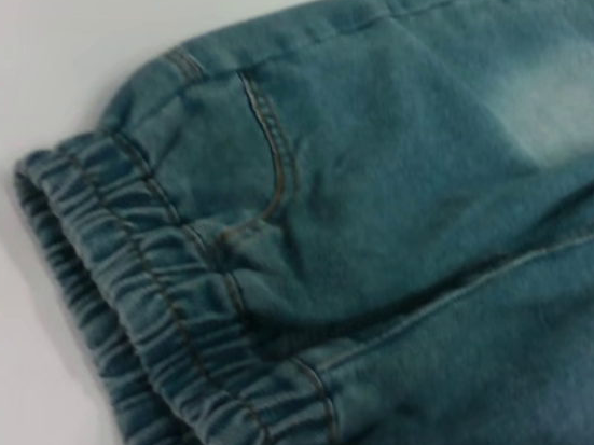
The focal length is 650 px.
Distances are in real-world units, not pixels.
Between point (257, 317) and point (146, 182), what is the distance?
0.246 feet

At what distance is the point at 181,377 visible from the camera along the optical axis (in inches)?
9.14

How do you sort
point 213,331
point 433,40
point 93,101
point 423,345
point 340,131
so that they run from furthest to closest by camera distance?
point 433,40 > point 340,131 > point 93,101 > point 423,345 > point 213,331

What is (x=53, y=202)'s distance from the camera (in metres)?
0.247

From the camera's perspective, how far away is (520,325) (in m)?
0.296

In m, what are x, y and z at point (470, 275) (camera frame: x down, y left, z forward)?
(0.024, -0.077, 0.295)

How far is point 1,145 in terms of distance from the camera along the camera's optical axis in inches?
10.74

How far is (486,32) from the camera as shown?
43.0cm

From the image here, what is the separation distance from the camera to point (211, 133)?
0.992 ft

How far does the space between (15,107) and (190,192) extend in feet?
0.279

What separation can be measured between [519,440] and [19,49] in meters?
0.274

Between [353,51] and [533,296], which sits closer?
[533,296]

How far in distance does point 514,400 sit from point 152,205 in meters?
0.168

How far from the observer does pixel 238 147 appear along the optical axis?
0.307 meters

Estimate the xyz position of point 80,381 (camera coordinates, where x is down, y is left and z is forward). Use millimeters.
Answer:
(58, 79, 236)

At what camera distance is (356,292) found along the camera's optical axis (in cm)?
26.4

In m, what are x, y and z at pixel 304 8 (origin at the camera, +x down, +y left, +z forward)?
(-0.120, -0.004, 0.372)

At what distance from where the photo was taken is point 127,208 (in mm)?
259

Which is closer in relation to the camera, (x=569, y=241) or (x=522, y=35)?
(x=569, y=241)

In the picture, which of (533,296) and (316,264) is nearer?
(316,264)

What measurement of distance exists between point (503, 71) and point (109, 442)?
1.044ft

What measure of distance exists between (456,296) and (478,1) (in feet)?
0.799

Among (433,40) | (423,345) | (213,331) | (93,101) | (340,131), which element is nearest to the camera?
(213,331)
